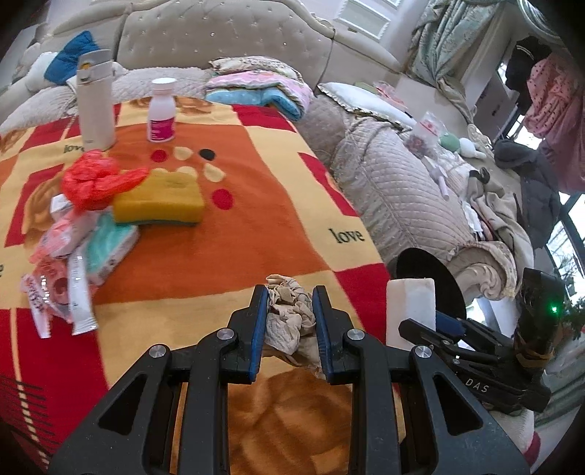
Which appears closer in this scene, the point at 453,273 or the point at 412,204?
the point at 453,273

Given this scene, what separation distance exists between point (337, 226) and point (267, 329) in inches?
9.04

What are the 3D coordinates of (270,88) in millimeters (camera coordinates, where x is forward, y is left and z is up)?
(813, 82, 646)

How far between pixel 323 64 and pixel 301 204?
160.3 centimetres

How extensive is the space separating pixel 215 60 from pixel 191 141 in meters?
1.22

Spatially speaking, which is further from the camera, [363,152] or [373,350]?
[363,152]

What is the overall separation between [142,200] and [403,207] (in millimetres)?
903

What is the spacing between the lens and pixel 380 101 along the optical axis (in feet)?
4.22

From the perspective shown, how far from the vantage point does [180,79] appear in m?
0.80

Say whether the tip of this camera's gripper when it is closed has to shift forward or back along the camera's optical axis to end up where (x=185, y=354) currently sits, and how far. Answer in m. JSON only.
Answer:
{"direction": "back", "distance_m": 0.059}

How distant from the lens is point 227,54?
102.7 cm

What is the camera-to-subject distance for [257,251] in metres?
0.24

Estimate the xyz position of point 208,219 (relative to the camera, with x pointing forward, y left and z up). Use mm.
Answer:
(248, 93, 23)

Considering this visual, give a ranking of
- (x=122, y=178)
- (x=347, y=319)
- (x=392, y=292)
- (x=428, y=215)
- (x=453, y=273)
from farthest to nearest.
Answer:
(x=428, y=215) → (x=453, y=273) → (x=392, y=292) → (x=122, y=178) → (x=347, y=319)

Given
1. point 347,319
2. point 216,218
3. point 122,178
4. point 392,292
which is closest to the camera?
point 347,319

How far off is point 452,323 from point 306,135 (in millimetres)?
1084

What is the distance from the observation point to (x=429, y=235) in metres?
0.73

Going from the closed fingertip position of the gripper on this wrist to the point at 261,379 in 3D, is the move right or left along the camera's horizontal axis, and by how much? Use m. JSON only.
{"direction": "left", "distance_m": 0.023}

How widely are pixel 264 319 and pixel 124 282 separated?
164 millimetres

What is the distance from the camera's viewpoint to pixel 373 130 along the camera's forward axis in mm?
1066

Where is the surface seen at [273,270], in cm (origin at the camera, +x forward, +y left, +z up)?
(23.2, 1.7, -3.3)

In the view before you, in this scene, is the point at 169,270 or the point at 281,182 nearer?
the point at 169,270

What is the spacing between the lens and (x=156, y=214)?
7.63 inches

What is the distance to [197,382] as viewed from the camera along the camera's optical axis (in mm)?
54

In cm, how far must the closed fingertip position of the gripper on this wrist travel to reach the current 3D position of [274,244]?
12.8

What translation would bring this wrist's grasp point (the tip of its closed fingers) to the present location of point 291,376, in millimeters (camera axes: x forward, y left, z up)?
(40, -2, -85)

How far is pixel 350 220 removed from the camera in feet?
1.09
